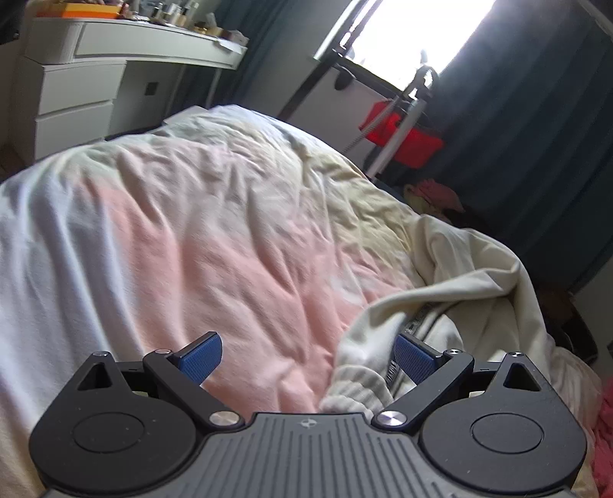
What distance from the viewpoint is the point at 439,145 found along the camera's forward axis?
3.530 ft

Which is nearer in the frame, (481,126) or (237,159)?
(237,159)

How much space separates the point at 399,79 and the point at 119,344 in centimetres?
172.6

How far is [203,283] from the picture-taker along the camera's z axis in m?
0.224

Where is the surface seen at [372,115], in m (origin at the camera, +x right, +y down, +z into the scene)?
(0.287, -0.686, 1.148)

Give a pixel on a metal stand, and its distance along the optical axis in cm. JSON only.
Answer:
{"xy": [397, 137], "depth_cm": 98.7}

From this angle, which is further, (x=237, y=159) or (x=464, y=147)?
(x=464, y=147)

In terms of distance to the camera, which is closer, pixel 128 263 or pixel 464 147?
pixel 128 263

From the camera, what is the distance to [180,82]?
138.5cm

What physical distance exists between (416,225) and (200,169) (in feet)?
1.280

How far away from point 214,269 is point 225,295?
28 millimetres

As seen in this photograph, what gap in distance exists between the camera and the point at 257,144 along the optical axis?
425 mm

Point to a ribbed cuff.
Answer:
(356, 387)

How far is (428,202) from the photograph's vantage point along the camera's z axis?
1295mm

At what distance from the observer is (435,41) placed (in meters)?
1.075

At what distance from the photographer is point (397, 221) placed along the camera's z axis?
543mm

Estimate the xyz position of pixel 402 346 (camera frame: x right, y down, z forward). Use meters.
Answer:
(0.045, 0.039, 0.128)

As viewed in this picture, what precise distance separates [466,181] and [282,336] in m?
1.477

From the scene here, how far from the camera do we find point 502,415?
0.051 metres
